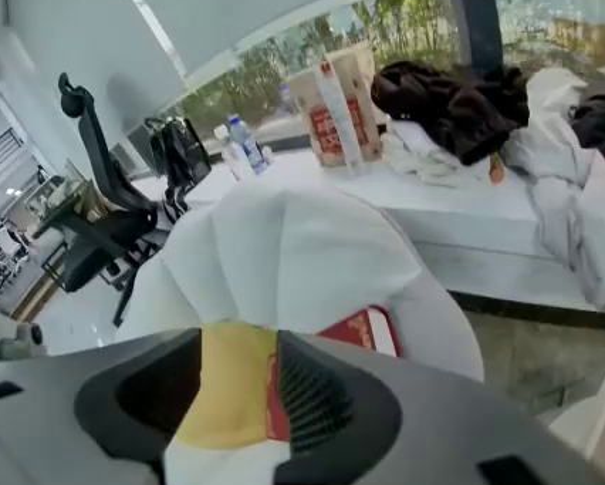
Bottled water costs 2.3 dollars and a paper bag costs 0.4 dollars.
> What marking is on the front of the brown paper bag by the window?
It has a red block printed with pale lettering.
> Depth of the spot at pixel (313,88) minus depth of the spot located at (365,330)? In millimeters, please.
Roughly 188 millimetres farther from the camera.
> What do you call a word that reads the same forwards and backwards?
A word like that is called a palindrome.
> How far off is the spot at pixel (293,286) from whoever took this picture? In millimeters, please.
450 millimetres, roughly.
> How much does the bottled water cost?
The bottled water costs 2.3 dollars.
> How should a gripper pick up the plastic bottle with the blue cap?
Grip its sides gently, keeping it upright.
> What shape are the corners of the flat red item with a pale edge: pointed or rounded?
Rounded
